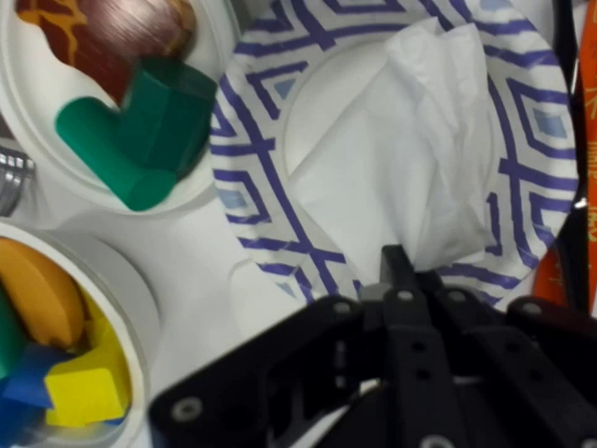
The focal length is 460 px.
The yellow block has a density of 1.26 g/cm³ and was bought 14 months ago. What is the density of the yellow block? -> The yellow block's density is 1.26 g/cm³.
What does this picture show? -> A black robot gripper reaches over a patterned paper plate with a crumpled white tissue on it, beside containers of colourful blocks and other objects.
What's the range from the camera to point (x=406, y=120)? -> 15.6 cm
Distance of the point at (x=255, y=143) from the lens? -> 20.9 cm
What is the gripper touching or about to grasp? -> A crumpled white tissue
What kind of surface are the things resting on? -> They are on a white surface.
